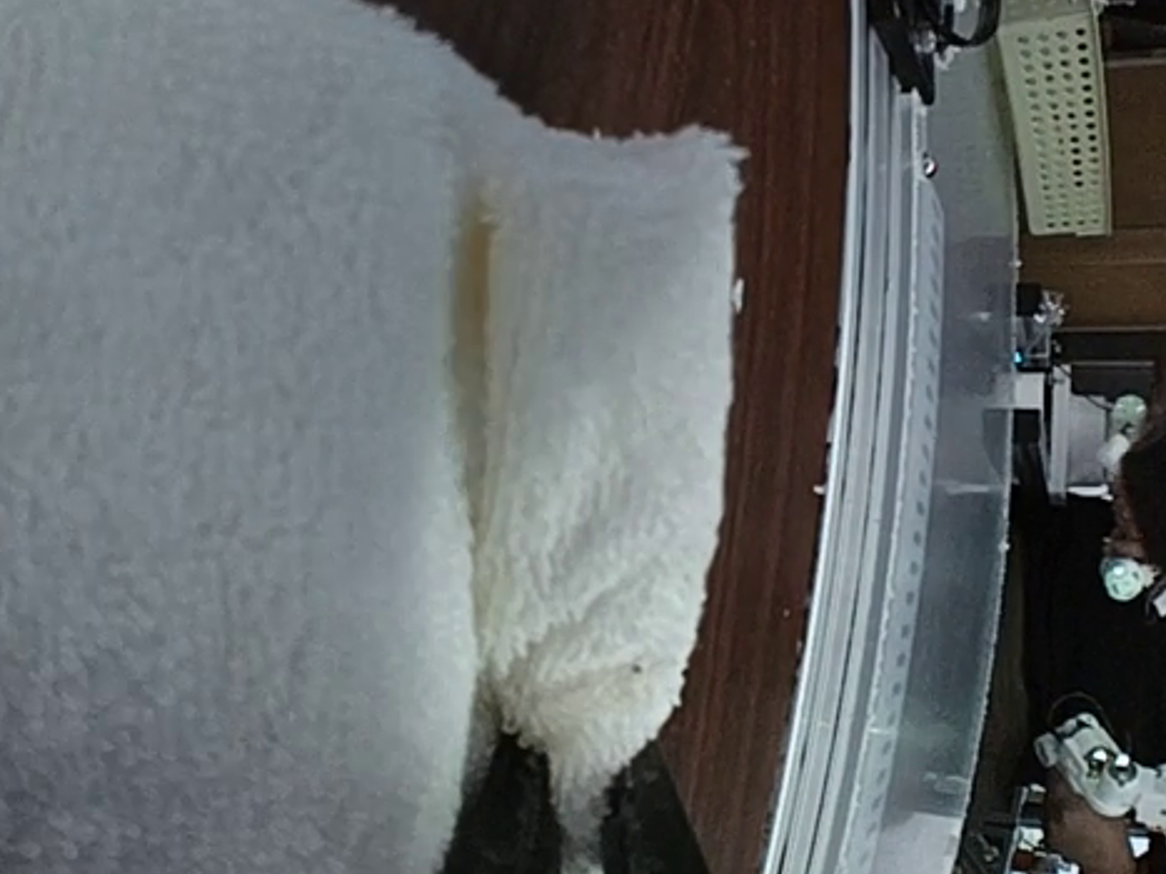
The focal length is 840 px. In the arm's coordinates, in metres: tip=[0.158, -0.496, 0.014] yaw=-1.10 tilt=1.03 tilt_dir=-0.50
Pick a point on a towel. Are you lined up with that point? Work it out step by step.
Towel: pixel (238, 400)
Where the gripper would land, going straight down: (536, 760)
Offset right in the image ≈ -0.043 m
Offset up in the image ≈ 0.046 m
Image right, in the arm's axes = (cos(yaw), sin(yaw)) = (cos(-1.10), sin(-1.10)) = (0.454, -0.891)
Image up, in the arm's axes = (-sin(yaw), cos(yaw)) = (0.891, 0.454)
Move = offset right × image right + offset up × image up = -0.043 × (0.454, -0.891) + 0.046 × (0.891, 0.454) = (0.021, 0.059) m
New position = tip + move = (0.158, -0.496) + (0.021, 0.059) = (0.179, -0.437) m
Distance to move = √(0.021² + 0.059²) = 0.063 m
Lined up (within 0.02 m)? 0.063 ≥ 0.02, so no
